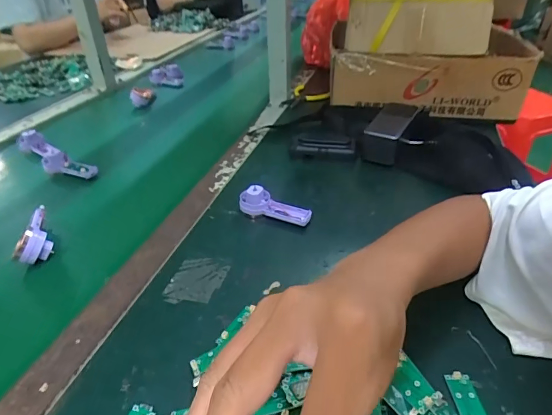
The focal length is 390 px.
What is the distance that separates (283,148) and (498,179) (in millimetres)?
318

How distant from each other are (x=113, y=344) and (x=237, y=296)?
0.385 feet

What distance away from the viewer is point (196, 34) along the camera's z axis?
1.312m

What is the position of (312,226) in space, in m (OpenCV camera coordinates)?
(0.045, 0.023, 0.480)

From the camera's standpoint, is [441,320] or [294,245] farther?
[294,245]

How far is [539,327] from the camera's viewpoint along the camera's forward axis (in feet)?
1.047

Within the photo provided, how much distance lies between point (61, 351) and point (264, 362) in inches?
10.31

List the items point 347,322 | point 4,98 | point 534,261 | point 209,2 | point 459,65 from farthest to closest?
1. point 209,2
2. point 4,98
3. point 459,65
4. point 534,261
5. point 347,322

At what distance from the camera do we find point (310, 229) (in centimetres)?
47.4

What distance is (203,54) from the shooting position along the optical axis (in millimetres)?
1195

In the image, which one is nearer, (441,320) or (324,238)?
(441,320)

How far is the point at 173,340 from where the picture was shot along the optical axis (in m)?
0.343

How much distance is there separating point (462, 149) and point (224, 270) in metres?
0.369

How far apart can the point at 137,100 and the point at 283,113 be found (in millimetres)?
323

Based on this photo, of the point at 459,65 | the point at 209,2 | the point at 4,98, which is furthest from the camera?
the point at 209,2

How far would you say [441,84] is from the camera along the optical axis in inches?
26.24

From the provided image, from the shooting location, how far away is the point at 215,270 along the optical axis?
0.413m

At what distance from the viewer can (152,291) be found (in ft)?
1.276

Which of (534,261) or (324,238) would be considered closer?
(534,261)

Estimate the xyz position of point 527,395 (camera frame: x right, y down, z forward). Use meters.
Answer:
(0.196, 0.146, 0.300)

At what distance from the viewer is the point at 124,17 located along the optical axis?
3.996ft

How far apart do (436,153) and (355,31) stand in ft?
0.849

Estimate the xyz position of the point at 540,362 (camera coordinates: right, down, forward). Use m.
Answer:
(0.220, 0.129, 0.322)
